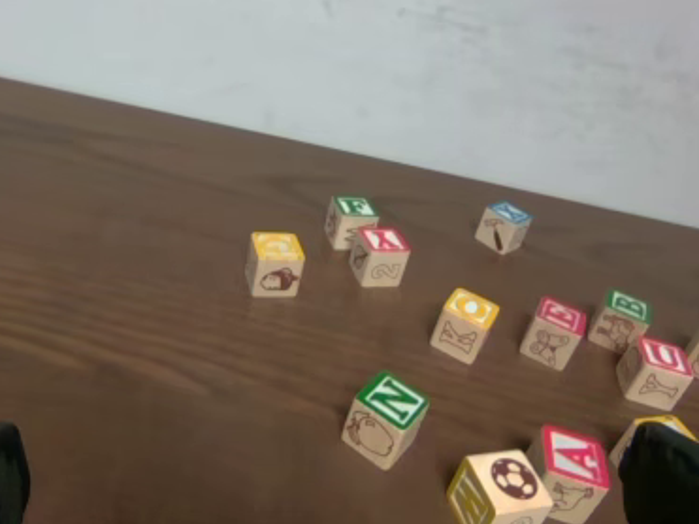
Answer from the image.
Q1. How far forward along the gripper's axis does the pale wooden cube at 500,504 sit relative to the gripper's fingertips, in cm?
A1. Something like 11.2 cm.

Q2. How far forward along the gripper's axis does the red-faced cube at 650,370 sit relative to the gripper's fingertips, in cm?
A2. Something like 22.5 cm.

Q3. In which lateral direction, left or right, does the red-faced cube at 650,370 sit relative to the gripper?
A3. Right!

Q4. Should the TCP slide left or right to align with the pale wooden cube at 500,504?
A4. Confirmed: right.

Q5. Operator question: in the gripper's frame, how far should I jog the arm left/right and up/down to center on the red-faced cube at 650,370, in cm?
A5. To center the red-faced cube at 650,370 on the tool axis, the gripper moves 20.0 cm to the right and 15.9 cm down.

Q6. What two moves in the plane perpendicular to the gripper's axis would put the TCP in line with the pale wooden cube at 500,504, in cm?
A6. You'd move 7.7 cm to the right and 14.1 cm down.

